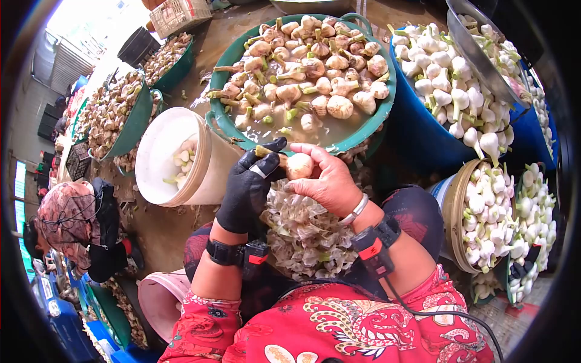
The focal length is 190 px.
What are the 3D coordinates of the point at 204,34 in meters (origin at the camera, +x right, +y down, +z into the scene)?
(-0.732, -1.212, 1.134)

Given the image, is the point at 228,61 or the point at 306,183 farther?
the point at 228,61

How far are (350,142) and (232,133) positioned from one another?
0.28 m

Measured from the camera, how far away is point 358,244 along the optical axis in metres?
0.19

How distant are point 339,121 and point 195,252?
0.43 metres

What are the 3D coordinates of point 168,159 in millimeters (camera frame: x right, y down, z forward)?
(-490, -64, 636)

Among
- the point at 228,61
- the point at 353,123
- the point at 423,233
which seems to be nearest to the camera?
the point at 423,233

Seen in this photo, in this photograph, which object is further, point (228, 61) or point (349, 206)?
point (228, 61)

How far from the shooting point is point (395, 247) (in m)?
0.21

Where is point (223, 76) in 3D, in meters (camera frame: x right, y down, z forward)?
(-0.211, -0.313, 0.506)

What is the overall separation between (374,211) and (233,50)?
61.9 cm

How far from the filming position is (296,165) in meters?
0.28

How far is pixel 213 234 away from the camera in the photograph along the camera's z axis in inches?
10.29

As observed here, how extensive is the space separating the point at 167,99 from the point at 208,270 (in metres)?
1.19

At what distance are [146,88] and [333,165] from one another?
971 mm

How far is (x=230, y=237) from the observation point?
0.26 meters

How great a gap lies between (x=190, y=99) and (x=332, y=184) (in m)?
1.08

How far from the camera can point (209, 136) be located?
0.49 meters

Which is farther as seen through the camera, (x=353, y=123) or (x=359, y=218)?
(x=353, y=123)

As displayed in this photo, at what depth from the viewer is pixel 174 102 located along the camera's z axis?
1.00m

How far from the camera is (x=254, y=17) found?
3.418 ft

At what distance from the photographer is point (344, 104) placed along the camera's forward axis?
39.6 cm

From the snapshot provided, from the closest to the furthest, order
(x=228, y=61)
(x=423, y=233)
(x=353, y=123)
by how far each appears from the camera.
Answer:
1. (x=423, y=233)
2. (x=353, y=123)
3. (x=228, y=61)
